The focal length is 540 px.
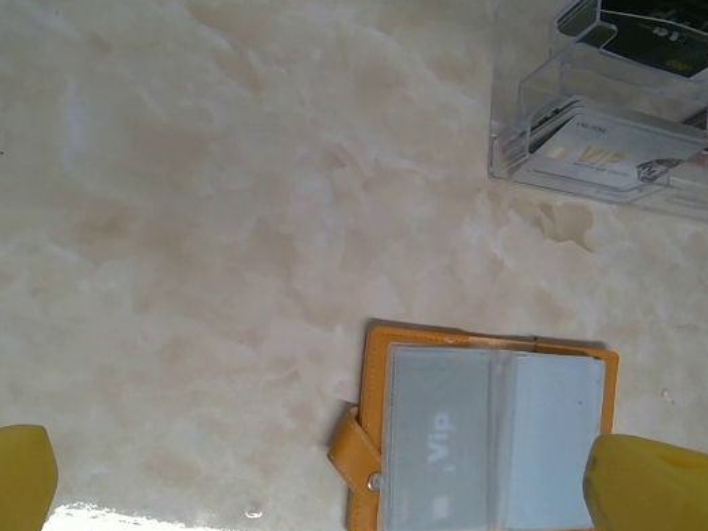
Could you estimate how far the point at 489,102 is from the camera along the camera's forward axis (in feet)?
1.01

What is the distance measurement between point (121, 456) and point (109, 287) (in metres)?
0.07

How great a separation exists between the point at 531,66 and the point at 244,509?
290mm

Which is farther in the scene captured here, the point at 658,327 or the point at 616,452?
the point at 658,327

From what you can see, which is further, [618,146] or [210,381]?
[618,146]

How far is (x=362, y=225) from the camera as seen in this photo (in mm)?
275

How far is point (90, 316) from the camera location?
22.4cm

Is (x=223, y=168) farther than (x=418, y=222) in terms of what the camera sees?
No

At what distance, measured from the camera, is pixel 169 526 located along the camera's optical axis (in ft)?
0.76

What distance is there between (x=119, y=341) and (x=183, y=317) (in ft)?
0.10

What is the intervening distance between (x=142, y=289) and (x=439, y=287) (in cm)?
15.1

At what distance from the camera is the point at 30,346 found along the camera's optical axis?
0.704ft

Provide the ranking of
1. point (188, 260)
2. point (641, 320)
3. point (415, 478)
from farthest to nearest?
1. point (641, 320)
2. point (415, 478)
3. point (188, 260)

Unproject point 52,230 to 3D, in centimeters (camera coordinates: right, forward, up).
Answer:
(-13.0, 22.0, 1.5)

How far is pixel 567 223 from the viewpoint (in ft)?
1.06

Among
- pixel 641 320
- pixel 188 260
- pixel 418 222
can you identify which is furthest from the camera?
pixel 641 320

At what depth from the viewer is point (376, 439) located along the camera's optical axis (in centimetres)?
26.3

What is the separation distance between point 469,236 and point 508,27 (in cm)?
12.8

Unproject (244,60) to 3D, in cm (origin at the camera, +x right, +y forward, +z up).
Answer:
(-5.4, 25.7, 10.0)

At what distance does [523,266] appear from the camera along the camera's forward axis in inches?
12.25

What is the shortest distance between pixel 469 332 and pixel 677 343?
154mm

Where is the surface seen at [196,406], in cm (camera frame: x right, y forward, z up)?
(-7.1, 23.9, -6.4)

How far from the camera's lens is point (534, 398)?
295 millimetres
